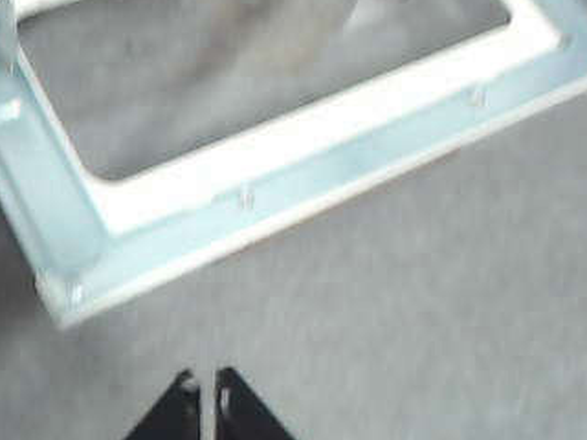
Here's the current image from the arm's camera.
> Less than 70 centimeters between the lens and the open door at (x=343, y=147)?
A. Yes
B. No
A.
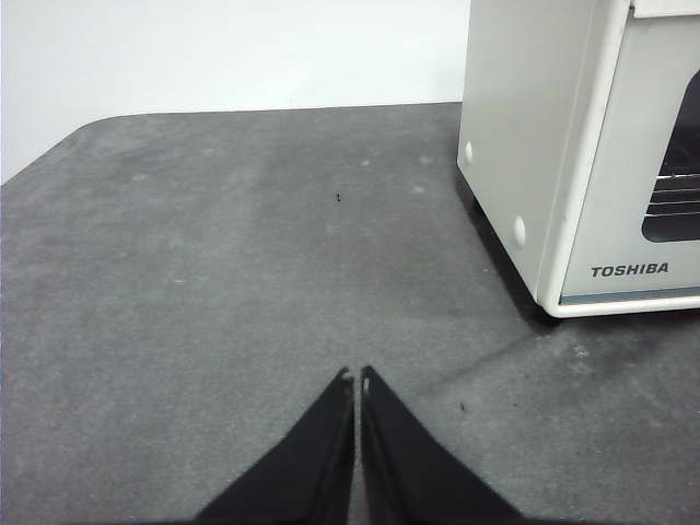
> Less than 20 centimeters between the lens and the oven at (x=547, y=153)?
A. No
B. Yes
A.
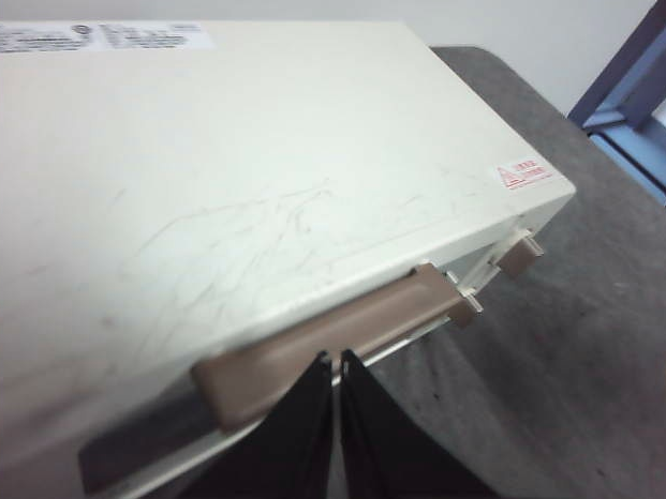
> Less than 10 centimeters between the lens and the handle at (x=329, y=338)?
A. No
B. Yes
A.
